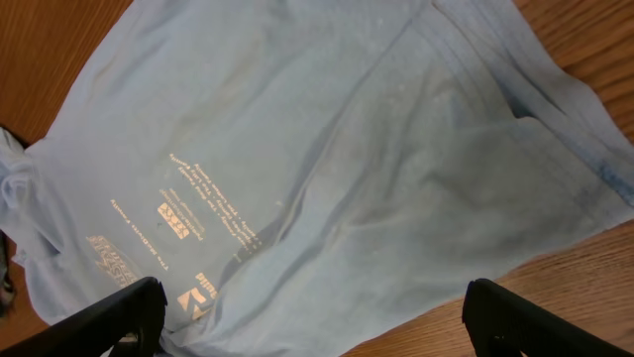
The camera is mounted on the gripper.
whats the distance to the T-shirt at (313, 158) from the gripper fingers
Answer: The gap from the gripper tips to the T-shirt is around 0.159 m.
